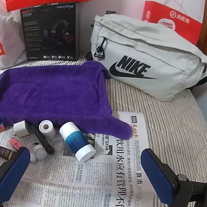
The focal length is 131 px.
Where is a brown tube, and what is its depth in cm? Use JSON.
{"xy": [1, 151], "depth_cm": 22.5}
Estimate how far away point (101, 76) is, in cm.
35.9
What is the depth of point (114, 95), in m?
0.360
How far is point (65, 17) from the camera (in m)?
0.354
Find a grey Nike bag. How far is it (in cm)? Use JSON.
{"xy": [146, 60], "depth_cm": 30.5}
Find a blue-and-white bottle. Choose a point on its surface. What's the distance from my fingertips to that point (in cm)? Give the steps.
Where the fingertips would meet: at (86, 147), depth ~ 12.9 cm
Blue-and-white bottle: at (77, 141), depth ~ 22.6 cm
Forward = object depth - fingertip depth = 22.6 - 12.9 = 9.7 cm
Right of the fingertips ~ -1.6 cm
Down from the fingertips ~ 1.8 cm
Distance = sqrt(forward**2 + right**2 + down**2) = sqrt(9.7**2 + (-1.6)**2 + 1.8**2) = 10.0 cm
